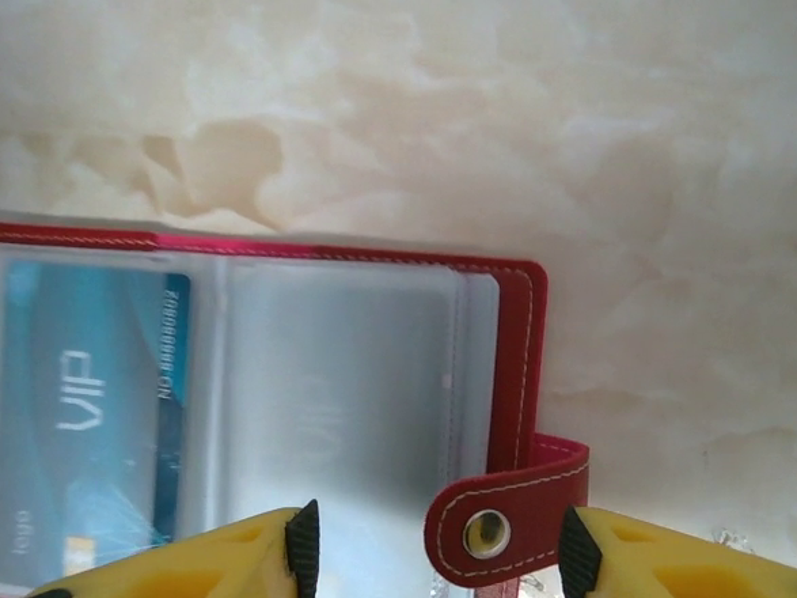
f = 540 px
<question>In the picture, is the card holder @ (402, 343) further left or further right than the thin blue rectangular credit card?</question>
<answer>Right</answer>
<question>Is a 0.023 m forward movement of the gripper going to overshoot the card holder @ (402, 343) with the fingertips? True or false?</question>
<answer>False</answer>
